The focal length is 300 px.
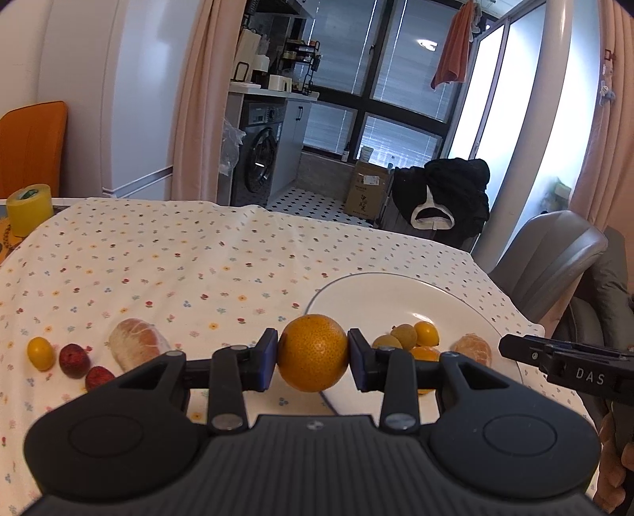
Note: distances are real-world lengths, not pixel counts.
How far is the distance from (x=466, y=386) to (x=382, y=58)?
9.234ft

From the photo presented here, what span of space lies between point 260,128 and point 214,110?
61.3 centimetres

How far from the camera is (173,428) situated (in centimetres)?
5.3

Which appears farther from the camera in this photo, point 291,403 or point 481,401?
point 291,403

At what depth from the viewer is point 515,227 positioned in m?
1.039

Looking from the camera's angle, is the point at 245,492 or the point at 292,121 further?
the point at 292,121

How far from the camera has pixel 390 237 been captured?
48.6 centimetres

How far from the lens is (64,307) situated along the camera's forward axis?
0.649 feet

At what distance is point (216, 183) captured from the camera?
1.224 metres

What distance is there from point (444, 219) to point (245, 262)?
973mm

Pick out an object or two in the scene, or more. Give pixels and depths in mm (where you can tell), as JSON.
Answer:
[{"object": "peeled segment", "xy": [137, 345], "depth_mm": 181}, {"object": "white plate", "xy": [396, 302], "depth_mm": 292}, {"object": "yellow kumquat", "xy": [40, 353]}, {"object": "yellow tape roll", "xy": [30, 208]}]

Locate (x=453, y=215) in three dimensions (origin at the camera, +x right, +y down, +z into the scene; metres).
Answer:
(0.549, -0.198, 1.070)

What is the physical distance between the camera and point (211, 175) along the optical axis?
1.154 metres

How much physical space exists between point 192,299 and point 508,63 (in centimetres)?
200.4

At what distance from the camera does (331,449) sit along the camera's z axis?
5.1 cm

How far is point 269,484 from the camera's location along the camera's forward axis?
0.136 ft

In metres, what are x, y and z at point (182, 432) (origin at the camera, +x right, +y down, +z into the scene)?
(-0.029, 0.036, 0.052)

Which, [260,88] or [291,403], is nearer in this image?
[291,403]
